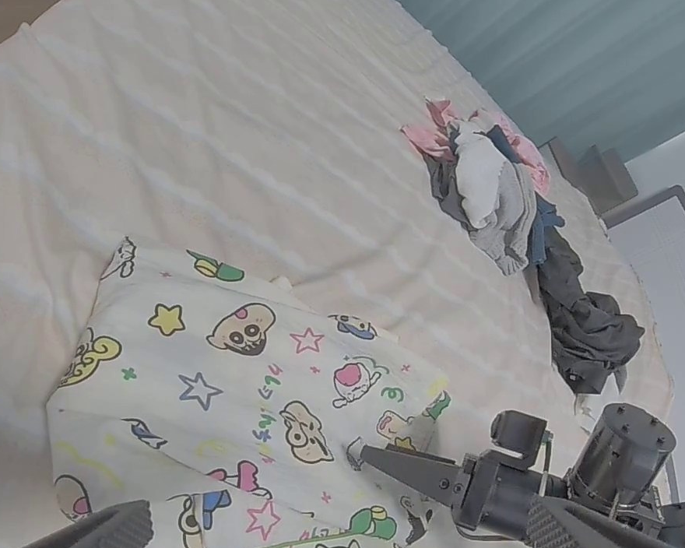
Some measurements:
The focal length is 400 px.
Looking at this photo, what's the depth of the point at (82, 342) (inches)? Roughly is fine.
9
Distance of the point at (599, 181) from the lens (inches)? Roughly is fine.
74
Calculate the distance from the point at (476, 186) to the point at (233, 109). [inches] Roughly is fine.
16
